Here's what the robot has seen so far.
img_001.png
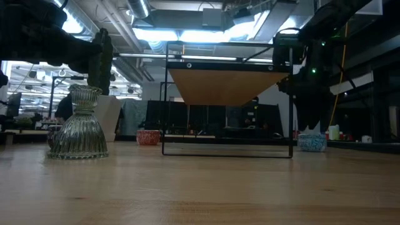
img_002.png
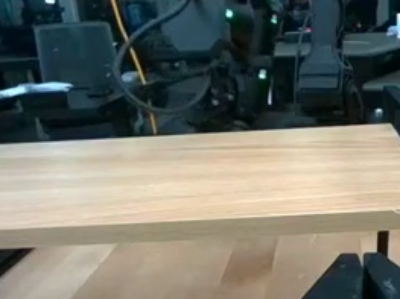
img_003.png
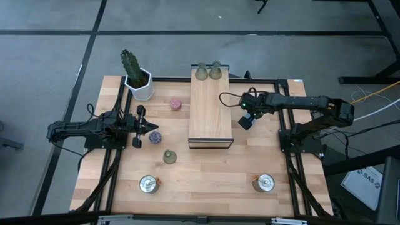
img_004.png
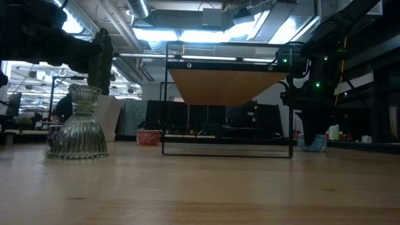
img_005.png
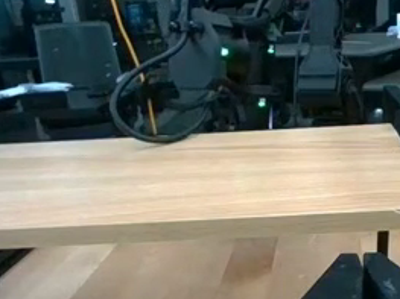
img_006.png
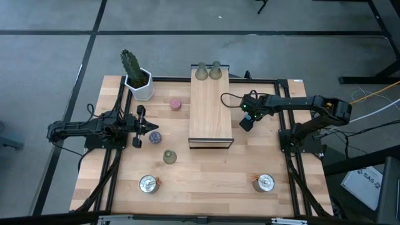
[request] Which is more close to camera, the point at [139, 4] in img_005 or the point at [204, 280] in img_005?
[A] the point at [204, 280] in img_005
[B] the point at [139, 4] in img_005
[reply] A
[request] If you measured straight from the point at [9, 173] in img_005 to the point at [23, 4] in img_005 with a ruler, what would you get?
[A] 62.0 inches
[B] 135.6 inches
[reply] B
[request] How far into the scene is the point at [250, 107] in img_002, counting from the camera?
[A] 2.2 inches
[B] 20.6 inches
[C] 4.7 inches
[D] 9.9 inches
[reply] B
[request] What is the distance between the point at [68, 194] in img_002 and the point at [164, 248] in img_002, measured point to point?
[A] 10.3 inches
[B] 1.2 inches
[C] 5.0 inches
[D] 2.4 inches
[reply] A
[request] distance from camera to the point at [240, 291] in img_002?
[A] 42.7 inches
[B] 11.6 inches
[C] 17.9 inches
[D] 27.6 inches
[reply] C
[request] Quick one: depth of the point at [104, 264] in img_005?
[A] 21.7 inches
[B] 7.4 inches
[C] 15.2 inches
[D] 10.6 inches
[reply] A
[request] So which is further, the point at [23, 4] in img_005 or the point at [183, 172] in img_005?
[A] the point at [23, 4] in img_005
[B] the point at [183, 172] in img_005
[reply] A
